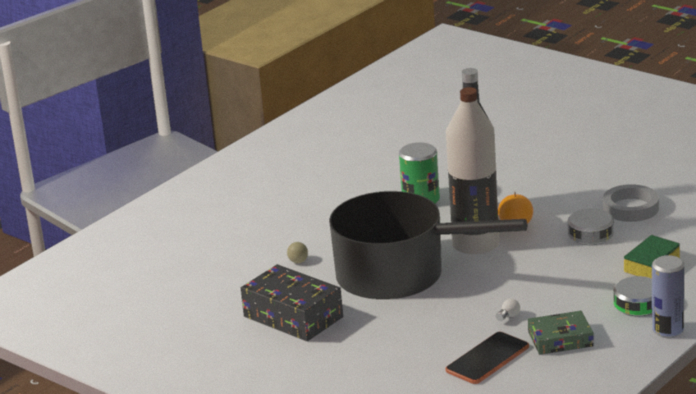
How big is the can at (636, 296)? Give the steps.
Physical span: about 6.6 cm
Edge pixels: (613, 296), (652, 296)
Span in pixels = 652 - 613 = 39 px
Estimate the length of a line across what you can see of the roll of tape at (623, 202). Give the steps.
Physical span: about 10.2 cm
Edge pixels: (603, 202), (658, 202)
Span in pixels = 658 - 603 = 55 px
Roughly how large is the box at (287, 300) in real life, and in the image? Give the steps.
Physical span: about 18.0 cm
Edge pixels: (243, 284), (338, 319)
Span in pixels = sqrt((338 - 243)^2 + (319 - 284)^2) = 101 px
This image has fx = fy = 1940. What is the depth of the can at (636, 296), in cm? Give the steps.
Distance from the camera = focal length * physical span / span in pixels = 1940 * 6.6 / 39 = 328.3 cm
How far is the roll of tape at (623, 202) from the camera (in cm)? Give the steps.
Distance from the camera = focal length * physical span / span in pixels = 1940 * 10.2 / 55 = 359.8 cm
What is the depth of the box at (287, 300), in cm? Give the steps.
Distance from the camera = focal length * physical span / span in pixels = 1940 * 18.0 / 101 = 345.7 cm
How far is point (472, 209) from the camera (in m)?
3.526
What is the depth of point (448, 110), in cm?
412.0
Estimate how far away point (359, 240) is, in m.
3.594
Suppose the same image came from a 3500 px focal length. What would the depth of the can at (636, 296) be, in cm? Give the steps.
Distance from the camera = focal length * physical span / span in pixels = 3500 * 6.6 / 39 = 592.3 cm
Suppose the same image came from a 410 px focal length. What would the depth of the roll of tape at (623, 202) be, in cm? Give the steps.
Distance from the camera = focal length * physical span / span in pixels = 410 * 10.2 / 55 = 76.0 cm
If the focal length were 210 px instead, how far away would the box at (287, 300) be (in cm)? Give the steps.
Distance from the camera = focal length * physical span / span in pixels = 210 * 18.0 / 101 = 37.4 cm
